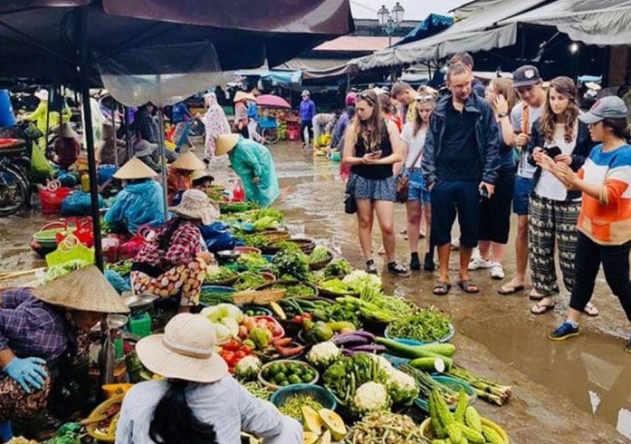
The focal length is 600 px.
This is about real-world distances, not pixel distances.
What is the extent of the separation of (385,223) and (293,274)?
1252 millimetres

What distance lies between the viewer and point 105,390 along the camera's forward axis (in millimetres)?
3693

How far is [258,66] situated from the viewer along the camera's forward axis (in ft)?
18.4

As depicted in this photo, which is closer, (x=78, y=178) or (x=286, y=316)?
(x=286, y=316)

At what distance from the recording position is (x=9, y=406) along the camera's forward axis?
10.6ft

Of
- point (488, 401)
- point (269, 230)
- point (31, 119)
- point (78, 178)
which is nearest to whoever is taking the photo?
point (488, 401)

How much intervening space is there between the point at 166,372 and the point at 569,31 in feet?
27.7

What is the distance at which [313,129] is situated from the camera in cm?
2118

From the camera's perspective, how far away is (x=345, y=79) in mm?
24942

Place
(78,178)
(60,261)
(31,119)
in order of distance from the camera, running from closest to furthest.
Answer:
1. (60,261)
2. (78,178)
3. (31,119)

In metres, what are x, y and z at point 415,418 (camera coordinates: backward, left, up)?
(-3.77, -0.64, -1.24)

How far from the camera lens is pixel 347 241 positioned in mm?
8271

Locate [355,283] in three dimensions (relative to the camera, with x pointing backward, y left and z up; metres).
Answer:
(-5.50, -0.37, -0.56)

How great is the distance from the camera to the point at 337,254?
7.35m

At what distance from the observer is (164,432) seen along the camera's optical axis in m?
2.21

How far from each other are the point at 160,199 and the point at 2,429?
3.81 metres

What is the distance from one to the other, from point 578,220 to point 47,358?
404 cm

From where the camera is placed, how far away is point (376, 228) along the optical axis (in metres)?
8.95

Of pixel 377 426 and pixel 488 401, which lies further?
pixel 488 401

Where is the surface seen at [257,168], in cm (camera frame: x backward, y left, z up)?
(-802, 76, 72)

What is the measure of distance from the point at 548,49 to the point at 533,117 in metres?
8.01

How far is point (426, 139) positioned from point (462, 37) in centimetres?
572

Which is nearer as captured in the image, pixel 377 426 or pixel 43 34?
pixel 377 426
